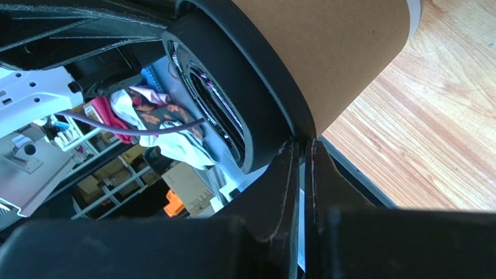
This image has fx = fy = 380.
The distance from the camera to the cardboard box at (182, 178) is 3.993 m.
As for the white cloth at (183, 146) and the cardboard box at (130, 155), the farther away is the cardboard box.
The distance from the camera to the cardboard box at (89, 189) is 4.501 m.
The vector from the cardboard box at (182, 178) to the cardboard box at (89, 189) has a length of 1.383 m.
